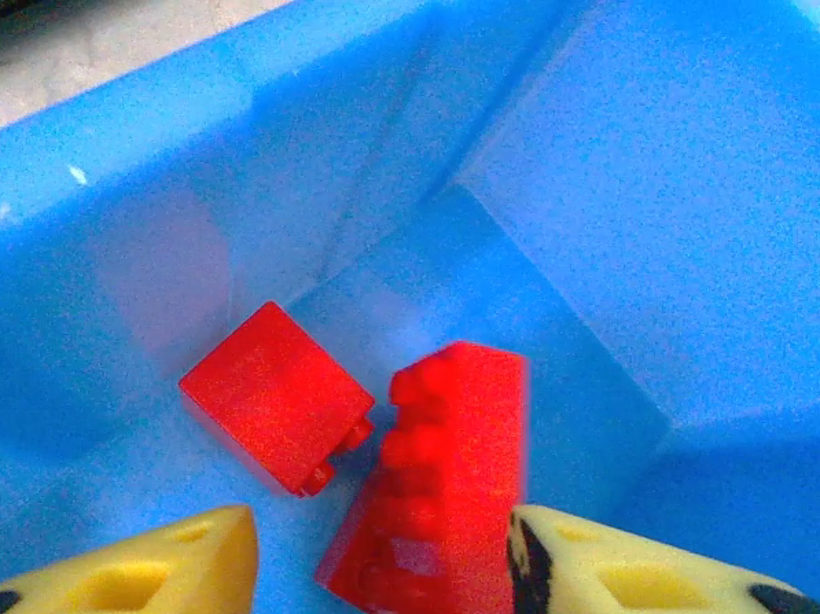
Question: If a crop mistakenly cut the squarer red brick seen at column 278, row 394 out of the photo, which half was removed, right or left?
Answer: left

Question: Is the list [the long red studded brick seen at column 442, row 508, the squarer red brick seen at column 278, row 394] already sorted by image x from largest to smallest, with x growing rightward?
Answer: yes

Question: Turn the image a quarter turn counterclockwise. Which of the squarer red brick seen at column 278, row 394 or the long red studded brick seen at column 442, row 508 would then be further right?
Answer: the long red studded brick

Question: Measuring distance in pixels from the image's bottom edge, which of the long red studded brick seen at column 442, row 508 or the squarer red brick seen at column 278, row 394 is closer?
Answer: the long red studded brick

